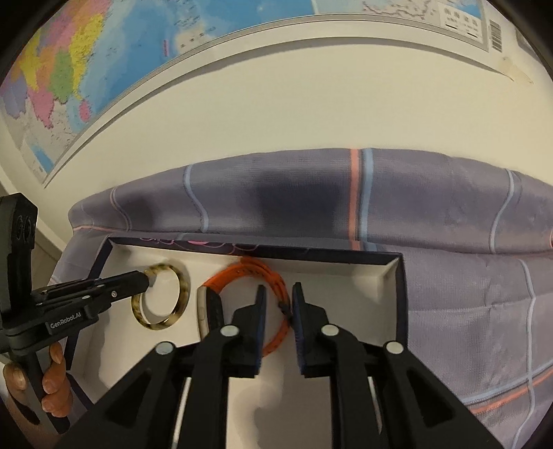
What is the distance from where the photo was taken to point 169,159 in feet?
0.675

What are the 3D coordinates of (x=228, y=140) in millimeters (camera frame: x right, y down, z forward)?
(-45, -92, 177)

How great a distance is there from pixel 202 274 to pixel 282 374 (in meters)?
0.101

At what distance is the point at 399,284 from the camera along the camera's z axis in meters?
0.104

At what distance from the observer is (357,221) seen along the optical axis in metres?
0.190

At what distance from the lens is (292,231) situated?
0.213 meters

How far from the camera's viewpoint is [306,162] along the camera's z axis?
165mm

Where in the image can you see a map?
[104, 52]

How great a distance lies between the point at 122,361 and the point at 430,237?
0.318m

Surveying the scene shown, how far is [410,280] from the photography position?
12.5 cm

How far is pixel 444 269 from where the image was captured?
119 millimetres

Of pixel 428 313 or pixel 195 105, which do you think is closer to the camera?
pixel 428 313

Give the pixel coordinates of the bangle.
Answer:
(181,297)

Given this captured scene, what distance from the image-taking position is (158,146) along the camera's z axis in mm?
192

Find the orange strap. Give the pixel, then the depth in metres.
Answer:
[277, 276], 0.138 metres

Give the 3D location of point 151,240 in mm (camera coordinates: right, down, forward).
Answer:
(-117, 1, 173)

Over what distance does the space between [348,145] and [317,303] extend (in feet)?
0.418

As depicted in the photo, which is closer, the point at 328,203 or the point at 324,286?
the point at 324,286

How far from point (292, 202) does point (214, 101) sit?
0.115 meters

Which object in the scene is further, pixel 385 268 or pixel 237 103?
pixel 237 103
